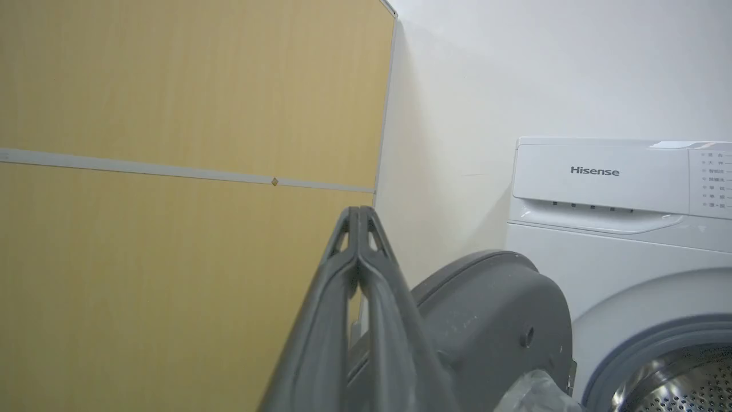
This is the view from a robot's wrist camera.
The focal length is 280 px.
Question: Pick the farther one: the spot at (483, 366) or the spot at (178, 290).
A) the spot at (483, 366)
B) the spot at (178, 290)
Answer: B

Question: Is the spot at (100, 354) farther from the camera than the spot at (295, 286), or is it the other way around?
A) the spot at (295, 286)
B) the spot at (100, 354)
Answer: A

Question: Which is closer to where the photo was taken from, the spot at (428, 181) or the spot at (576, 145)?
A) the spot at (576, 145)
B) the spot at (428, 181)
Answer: A

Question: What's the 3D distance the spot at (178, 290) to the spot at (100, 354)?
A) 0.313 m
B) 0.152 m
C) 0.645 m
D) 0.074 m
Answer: B

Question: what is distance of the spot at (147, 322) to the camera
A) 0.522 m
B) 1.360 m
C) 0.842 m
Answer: A

